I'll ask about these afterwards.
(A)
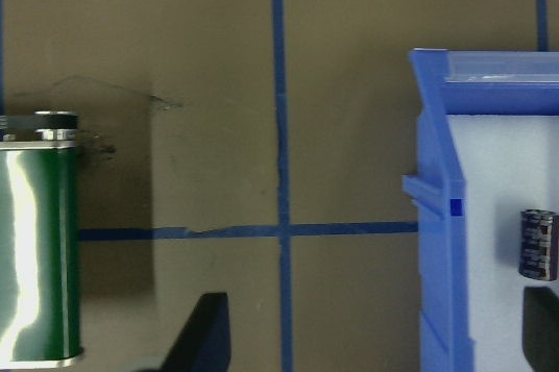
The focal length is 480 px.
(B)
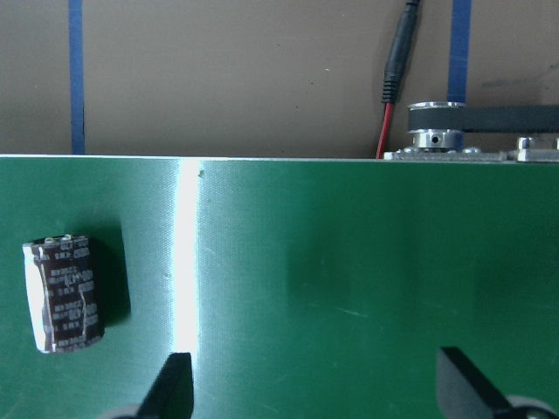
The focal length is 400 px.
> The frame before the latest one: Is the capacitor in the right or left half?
Right.
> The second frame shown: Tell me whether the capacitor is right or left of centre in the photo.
Left.
